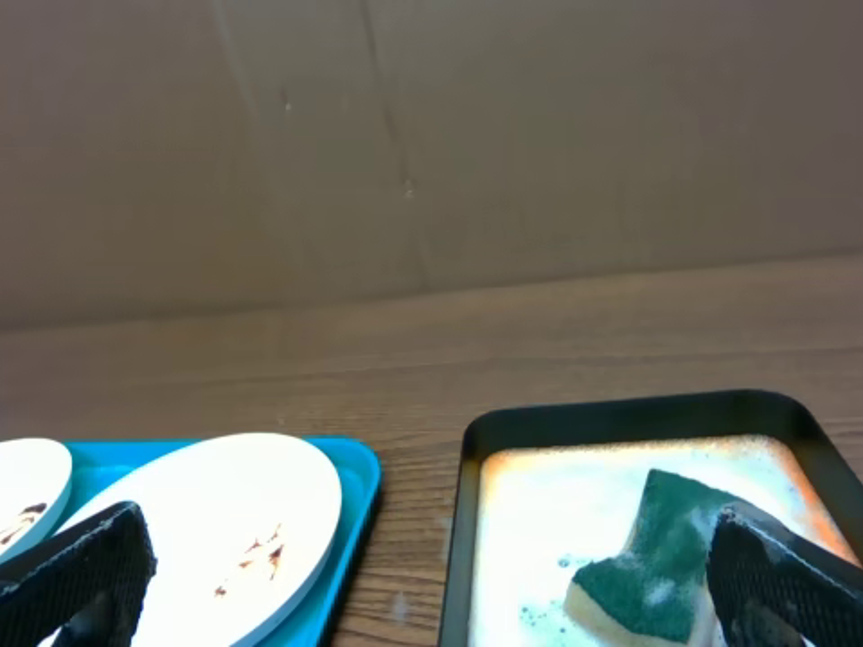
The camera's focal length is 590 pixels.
> Is the sponge seen at 648,558 less than 50 centimeters away from the gripper tips or not? Write 1 for yes and 0 for no.
1
